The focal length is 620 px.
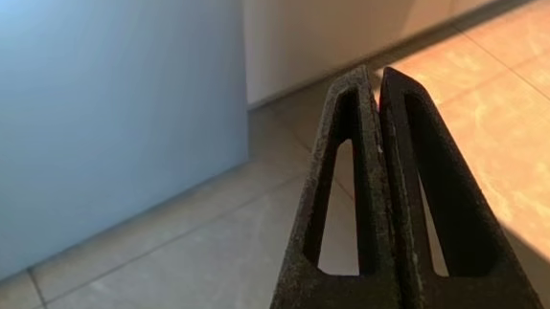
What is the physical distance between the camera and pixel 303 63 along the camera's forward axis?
1.336 metres

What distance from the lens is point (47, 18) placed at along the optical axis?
0.865 meters

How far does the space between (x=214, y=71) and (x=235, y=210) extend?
313 mm

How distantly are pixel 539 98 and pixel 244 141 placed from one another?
2.386 feet

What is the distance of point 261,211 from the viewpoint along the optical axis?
127.9cm

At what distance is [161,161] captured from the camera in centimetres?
118.1

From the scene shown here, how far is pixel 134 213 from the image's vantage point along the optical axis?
1236mm

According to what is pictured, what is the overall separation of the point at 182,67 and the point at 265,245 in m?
0.386

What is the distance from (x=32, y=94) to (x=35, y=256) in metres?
0.369

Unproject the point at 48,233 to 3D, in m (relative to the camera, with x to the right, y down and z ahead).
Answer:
(-0.389, 0.134, 1.151)

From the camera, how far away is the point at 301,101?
1.472m

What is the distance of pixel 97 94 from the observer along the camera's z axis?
3.271 feet

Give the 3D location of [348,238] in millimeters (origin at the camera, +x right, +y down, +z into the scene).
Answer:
(142, 156, 1217)

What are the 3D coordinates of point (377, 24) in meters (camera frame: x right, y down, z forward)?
(0.229, -0.293, 1.379)

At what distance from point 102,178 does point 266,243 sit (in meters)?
0.327

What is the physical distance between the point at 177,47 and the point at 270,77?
0.327m

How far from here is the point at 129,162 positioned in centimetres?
113.9

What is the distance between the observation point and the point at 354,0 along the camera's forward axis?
1.287 m
